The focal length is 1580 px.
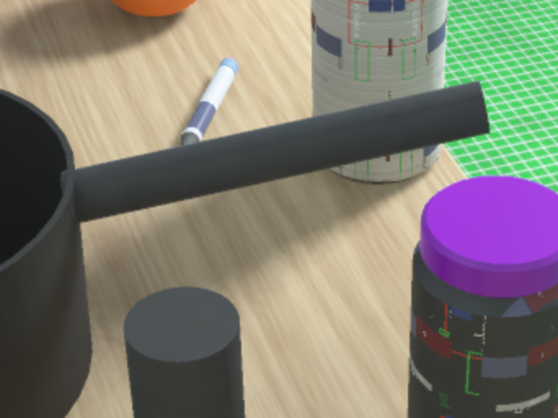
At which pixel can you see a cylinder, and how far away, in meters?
(188, 407), 0.569 meters

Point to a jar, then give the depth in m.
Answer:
(491, 342), 0.551 m

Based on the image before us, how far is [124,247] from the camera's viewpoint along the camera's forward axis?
2.474 feet

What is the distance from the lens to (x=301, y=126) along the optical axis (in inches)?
24.84

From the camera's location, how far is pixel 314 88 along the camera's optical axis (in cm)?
78.3

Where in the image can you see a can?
[377, 22]

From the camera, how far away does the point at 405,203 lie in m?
0.78

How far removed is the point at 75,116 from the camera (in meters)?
0.85

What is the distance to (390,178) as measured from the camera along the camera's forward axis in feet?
2.57

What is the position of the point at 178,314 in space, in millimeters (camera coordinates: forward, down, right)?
(577, 38, -37)

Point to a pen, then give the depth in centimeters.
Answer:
(209, 102), 83.7 centimeters

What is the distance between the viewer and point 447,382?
571 mm

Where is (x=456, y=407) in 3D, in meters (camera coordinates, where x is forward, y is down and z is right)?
(0.575, 0.073, 0.065)

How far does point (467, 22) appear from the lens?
7.739 feet
